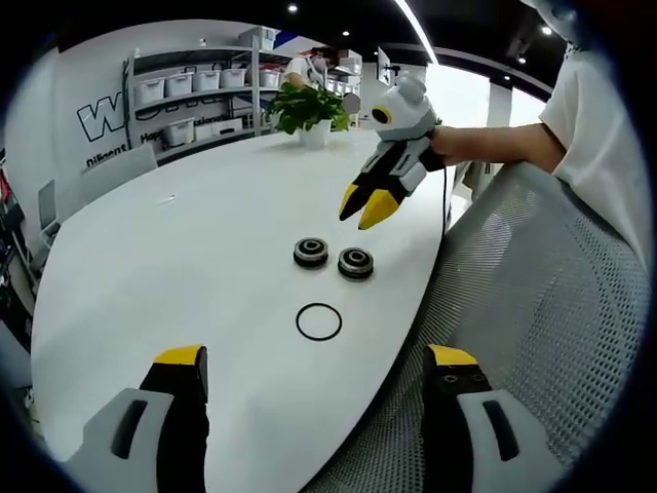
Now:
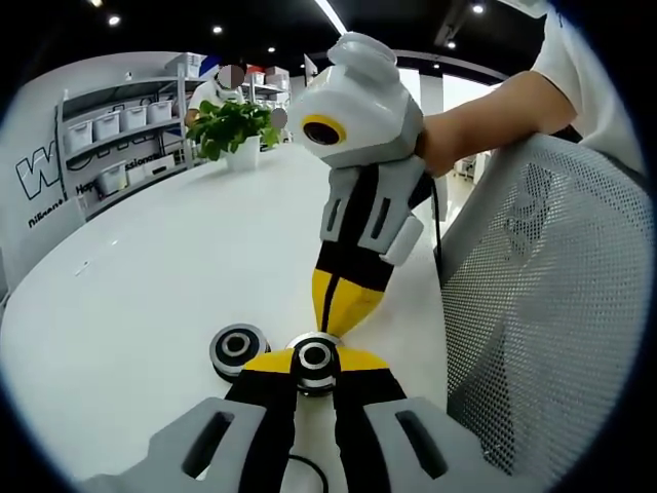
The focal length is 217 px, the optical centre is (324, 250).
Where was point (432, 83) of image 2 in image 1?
[502, 94]
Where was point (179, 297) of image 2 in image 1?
[269, 223]
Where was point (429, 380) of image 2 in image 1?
[412, 292]
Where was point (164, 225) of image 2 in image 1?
[248, 178]
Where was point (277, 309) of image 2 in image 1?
[335, 238]
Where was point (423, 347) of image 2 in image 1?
[414, 276]
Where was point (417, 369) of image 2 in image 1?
[407, 284]
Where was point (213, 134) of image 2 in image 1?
[290, 111]
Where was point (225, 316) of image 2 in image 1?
[302, 236]
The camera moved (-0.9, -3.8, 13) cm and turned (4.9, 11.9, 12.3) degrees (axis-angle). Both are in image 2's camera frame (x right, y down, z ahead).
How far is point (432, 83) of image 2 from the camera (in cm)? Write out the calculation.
Match in image 1: (502, 94)
Lens distortion: too large to triangulate
Estimated depth ≈ 370.1 cm
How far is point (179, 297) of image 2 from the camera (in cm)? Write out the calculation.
Match in image 1: (269, 223)
Lens distortion: too large to triangulate
Estimated depth ≈ 18.9 cm
